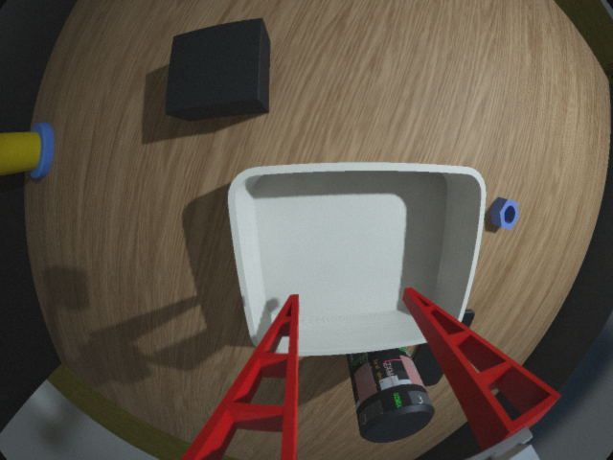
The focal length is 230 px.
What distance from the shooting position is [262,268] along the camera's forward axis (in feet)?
0.735

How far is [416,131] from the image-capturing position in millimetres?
190

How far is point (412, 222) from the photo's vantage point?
210mm

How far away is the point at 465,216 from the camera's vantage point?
174 mm

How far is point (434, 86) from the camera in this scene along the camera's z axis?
0.579 ft

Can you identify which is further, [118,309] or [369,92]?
[118,309]

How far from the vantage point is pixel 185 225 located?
21.7 cm

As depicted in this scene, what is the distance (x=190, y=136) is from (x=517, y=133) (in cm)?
36.3

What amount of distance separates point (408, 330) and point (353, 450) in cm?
41.7

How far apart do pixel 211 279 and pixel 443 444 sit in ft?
2.362

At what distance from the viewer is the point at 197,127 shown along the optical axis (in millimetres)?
191

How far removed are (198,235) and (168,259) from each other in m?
0.053

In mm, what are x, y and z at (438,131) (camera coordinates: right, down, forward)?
(127, -95, 189)

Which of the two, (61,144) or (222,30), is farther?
(61,144)

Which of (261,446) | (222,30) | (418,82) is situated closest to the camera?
(222,30)

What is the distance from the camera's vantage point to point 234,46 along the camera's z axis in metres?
0.133

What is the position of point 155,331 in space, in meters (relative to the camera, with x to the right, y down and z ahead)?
(-0.208, 0.140, 0.257)

